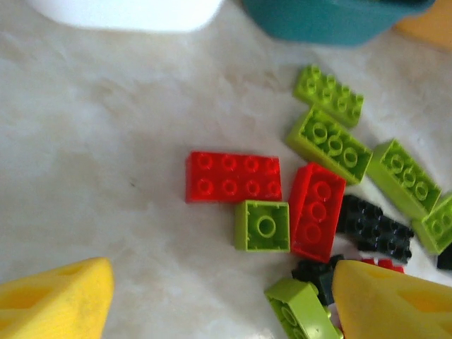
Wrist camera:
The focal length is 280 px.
The straight-line distance between the gripper tips and the long red brick at (234, 177) is 92 mm.
